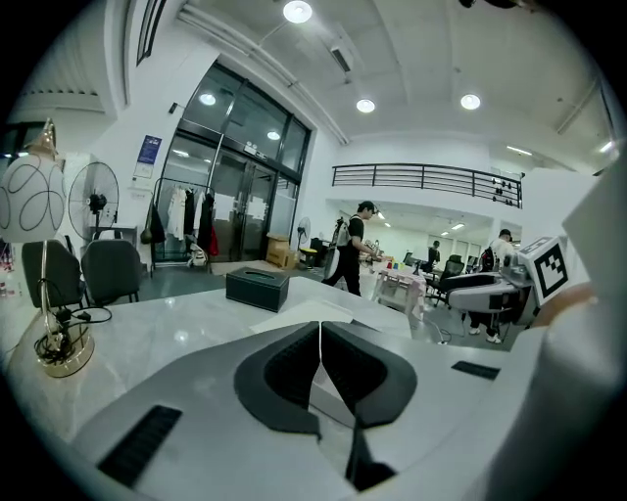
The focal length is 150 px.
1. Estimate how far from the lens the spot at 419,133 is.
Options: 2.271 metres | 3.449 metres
3.449 metres
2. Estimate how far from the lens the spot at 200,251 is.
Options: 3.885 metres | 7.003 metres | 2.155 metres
2.155 metres
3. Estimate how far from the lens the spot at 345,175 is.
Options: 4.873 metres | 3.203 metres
4.873 metres
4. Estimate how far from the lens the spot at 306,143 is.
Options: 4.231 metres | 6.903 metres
4.231 metres
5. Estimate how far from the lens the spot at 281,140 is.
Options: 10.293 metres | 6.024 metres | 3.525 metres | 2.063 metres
3.525 metres
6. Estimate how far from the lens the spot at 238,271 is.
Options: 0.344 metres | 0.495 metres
0.495 metres
